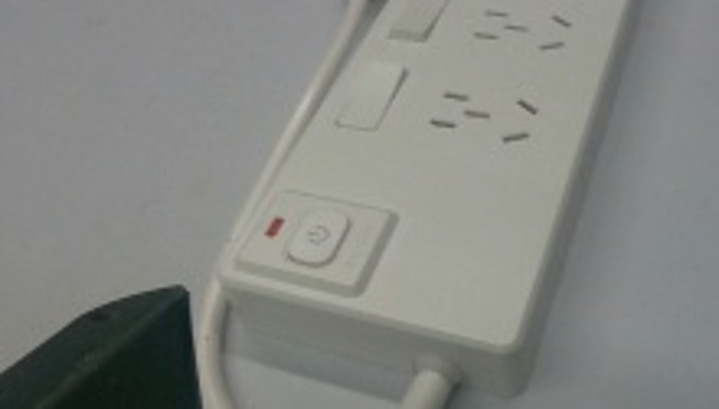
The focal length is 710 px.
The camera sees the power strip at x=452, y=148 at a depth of 21.2 cm.
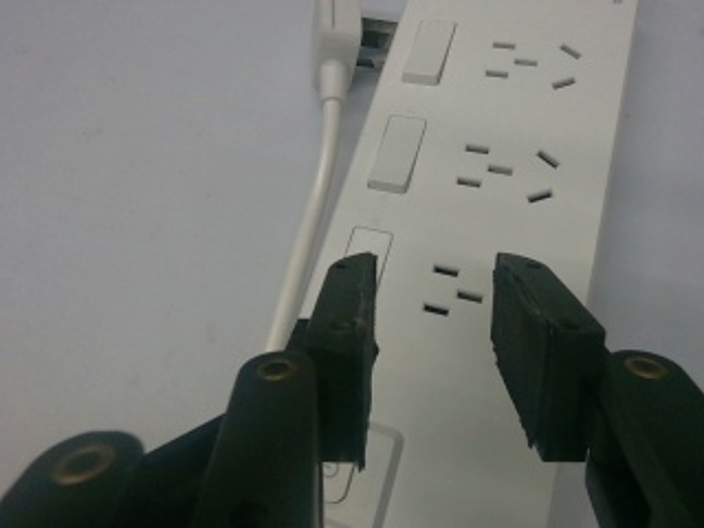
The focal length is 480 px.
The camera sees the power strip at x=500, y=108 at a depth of 15.9 cm.
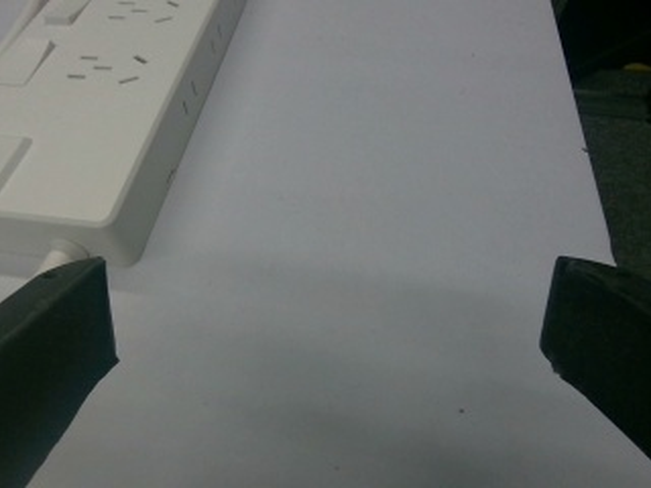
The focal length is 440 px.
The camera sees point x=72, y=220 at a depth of 13.3 cm.
